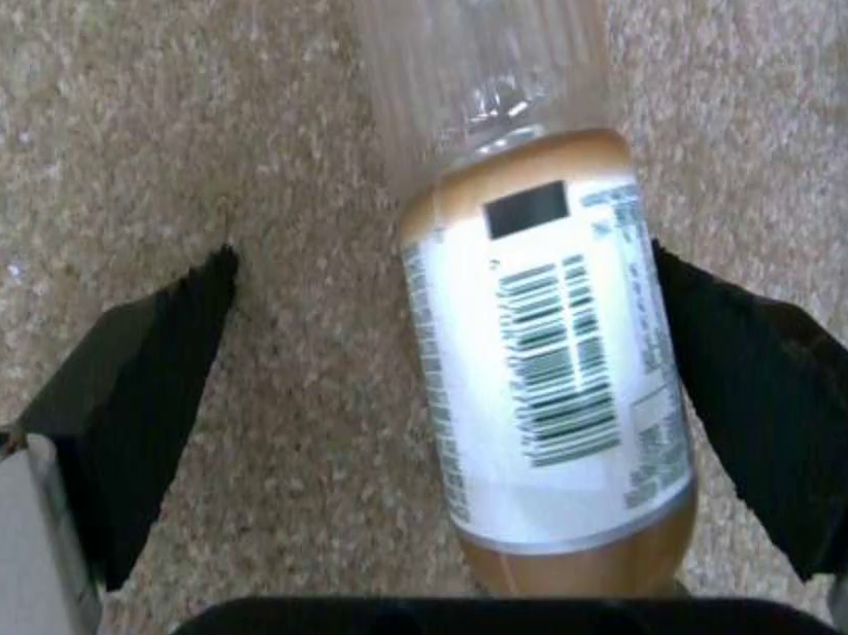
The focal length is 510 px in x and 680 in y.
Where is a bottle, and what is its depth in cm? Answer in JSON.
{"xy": [540, 313], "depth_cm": 9.1}
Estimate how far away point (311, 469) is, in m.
0.12
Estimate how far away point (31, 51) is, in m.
0.11
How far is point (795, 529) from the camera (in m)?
0.08
